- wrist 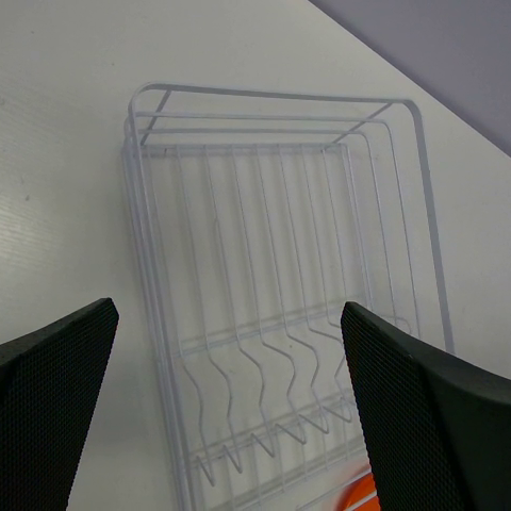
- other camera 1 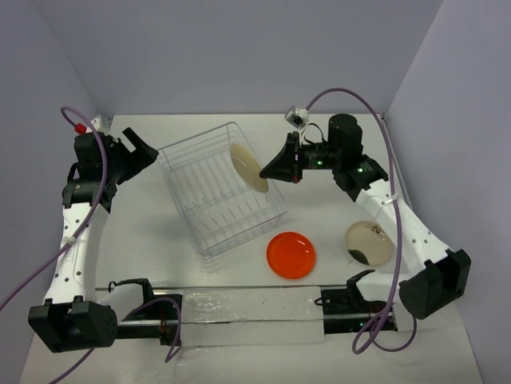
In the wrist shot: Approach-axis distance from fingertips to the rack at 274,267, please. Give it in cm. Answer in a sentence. Along the tool axis, the rack at 274,267 sits beyond the tool tip by 20.2cm.
